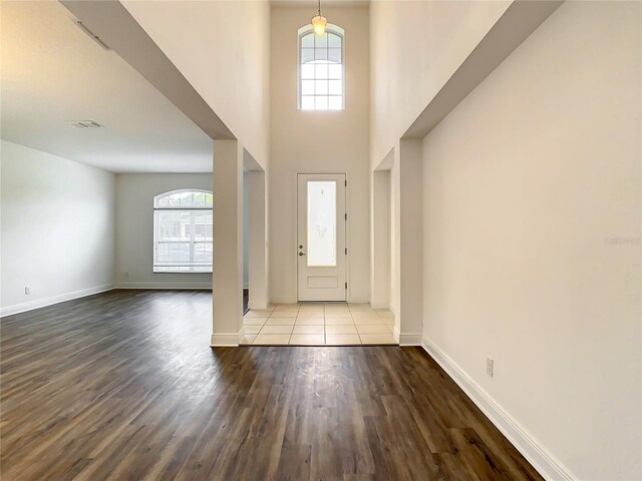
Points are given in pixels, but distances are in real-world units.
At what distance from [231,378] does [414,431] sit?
5.10 feet

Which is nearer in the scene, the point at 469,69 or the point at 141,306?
the point at 469,69

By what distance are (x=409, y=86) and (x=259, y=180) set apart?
9.80ft

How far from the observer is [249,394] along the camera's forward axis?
2.51 metres

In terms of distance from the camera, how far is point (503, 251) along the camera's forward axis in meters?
2.06

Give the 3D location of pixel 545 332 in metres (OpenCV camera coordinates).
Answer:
(1.15, 0.47, 1.67)

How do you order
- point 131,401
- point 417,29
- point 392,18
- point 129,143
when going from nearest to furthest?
point 131,401, point 417,29, point 392,18, point 129,143

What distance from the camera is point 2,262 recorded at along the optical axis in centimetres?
512

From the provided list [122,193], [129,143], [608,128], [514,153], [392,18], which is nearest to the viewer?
[608,128]

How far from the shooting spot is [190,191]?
7.88m

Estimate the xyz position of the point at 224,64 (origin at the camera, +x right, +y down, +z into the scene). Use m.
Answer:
(-0.93, -1.68, 3.12)

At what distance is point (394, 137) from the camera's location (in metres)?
3.85

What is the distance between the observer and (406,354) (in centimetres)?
333

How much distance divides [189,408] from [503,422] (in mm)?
2075

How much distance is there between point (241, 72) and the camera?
3.79 metres

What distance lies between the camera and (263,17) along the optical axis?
208 inches

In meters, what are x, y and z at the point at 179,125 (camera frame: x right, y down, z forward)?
(-1.99, -1.61, 4.57)

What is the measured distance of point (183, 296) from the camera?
6.87 meters

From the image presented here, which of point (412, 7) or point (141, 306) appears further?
point (141, 306)

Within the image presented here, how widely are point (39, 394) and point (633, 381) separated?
366cm

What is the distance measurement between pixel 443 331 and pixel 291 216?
11.6 ft

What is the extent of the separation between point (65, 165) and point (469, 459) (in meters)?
7.88

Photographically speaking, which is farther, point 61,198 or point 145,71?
point 61,198
